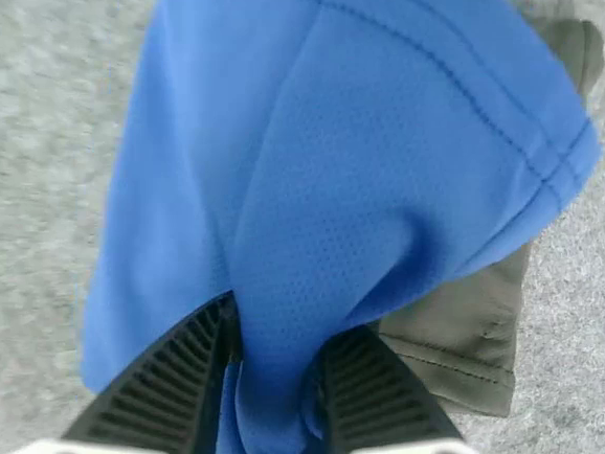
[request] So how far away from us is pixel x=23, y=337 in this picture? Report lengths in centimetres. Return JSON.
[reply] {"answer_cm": 21.1}
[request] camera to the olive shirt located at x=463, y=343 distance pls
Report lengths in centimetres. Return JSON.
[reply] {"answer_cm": 19.3}
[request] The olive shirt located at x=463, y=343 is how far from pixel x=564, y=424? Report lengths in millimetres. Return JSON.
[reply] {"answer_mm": 88}
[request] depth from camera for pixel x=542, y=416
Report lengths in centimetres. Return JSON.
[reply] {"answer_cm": 22.9}
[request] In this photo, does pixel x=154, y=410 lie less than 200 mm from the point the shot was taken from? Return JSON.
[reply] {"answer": true}
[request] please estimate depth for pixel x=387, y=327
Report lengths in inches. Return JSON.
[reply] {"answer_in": 7.6}
